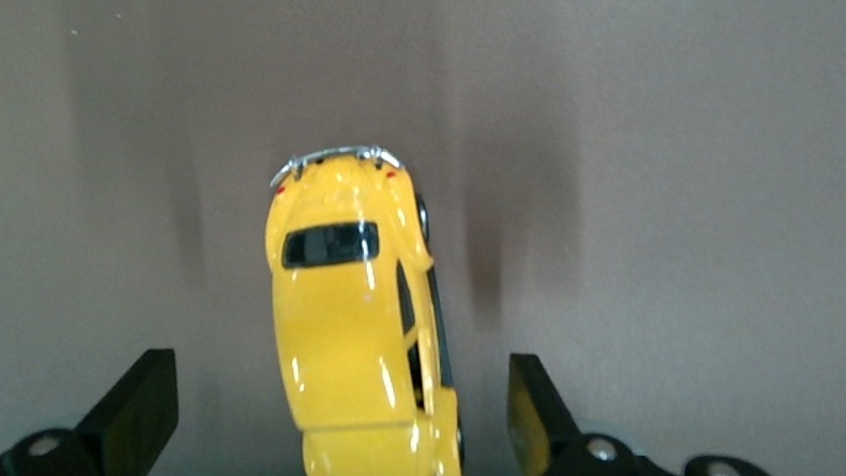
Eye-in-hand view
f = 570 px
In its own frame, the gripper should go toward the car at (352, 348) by 0.2 centimeters right and 1.3 centimeters up.
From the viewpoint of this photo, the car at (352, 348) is 14.5 centimeters away.
